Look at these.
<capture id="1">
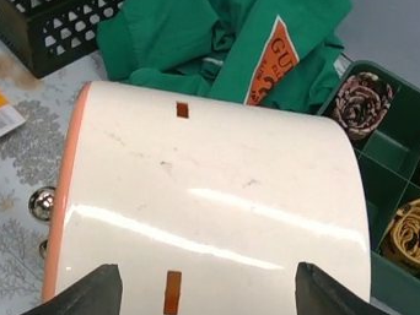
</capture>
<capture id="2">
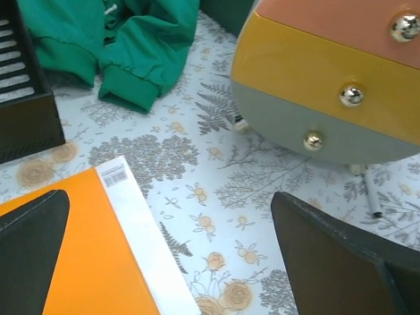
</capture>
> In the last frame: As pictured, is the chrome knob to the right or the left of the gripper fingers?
Right.
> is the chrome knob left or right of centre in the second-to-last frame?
Left.
